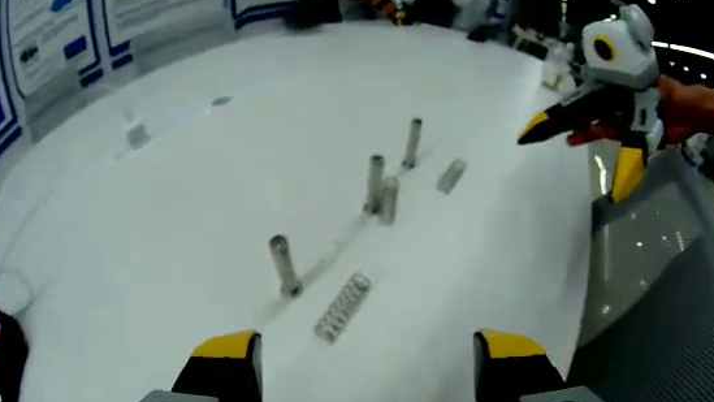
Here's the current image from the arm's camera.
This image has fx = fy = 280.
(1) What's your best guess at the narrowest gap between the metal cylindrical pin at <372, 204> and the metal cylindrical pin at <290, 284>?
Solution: 0.093 m
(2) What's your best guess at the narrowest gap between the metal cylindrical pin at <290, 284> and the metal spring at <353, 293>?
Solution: 0.024 m
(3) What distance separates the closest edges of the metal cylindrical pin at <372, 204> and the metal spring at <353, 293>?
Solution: 0.066 m
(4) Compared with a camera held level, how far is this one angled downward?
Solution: 44 degrees
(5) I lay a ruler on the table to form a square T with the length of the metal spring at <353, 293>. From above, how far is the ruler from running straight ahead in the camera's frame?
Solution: 59 degrees
